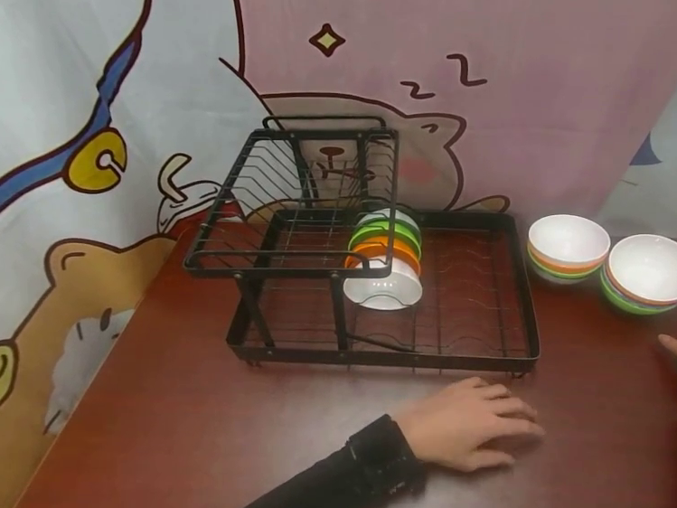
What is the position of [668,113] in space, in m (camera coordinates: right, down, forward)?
(0.427, -0.201, 0.481)

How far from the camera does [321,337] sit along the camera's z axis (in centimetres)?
63.5

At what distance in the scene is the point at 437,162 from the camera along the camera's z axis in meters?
0.609

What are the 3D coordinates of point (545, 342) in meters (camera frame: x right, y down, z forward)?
(0.312, 0.148, 0.601)

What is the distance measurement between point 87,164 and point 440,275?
51.5 cm

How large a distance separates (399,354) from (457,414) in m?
0.122

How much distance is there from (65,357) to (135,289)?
140 millimetres

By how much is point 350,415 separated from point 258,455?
121 millimetres

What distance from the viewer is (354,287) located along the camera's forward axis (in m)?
0.630

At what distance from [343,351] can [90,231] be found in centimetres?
38.3

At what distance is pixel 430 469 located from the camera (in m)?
0.501

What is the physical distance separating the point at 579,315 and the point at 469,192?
28.0cm

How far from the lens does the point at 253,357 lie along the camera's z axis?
60.7cm

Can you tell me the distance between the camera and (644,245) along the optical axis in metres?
0.529

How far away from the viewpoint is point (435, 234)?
2.403 ft

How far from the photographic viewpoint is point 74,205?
1.899 feet

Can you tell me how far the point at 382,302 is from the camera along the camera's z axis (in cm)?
63.8

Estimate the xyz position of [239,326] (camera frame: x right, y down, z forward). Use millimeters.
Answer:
(-131, 108, 597)
